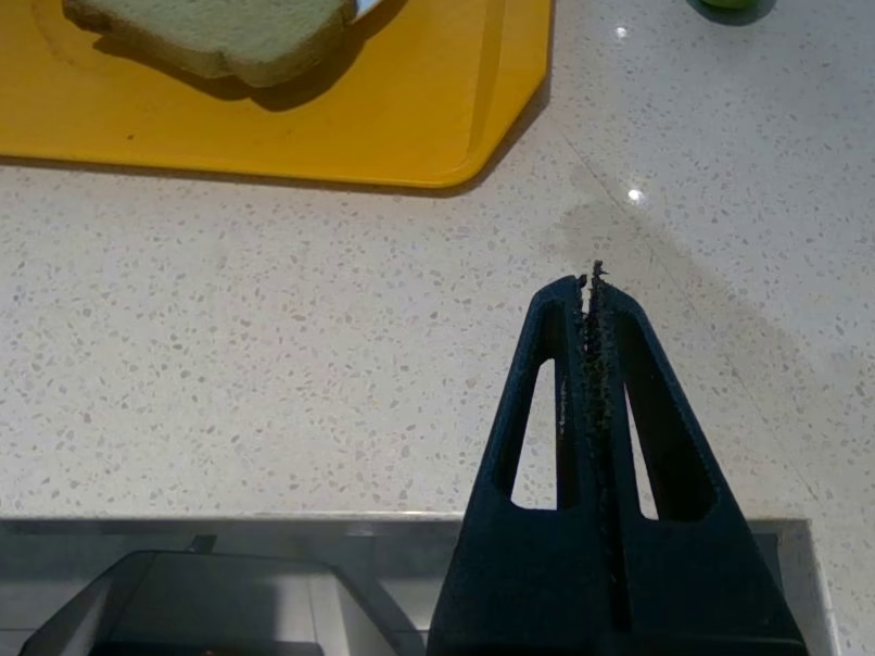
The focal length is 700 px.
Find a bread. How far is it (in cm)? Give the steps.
Pixel: (239, 12)
Endpoints: (65, 16), (355, 16)
Size in the image = 355 - 65 = 290 px
Actual size ≈ 15.6 cm
Depth = focal length × actual size / size in the image = 700 × 15.6 / 290 = 37.7 cm
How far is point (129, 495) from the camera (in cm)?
29.3
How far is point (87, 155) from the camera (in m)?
0.35
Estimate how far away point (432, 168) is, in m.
0.37
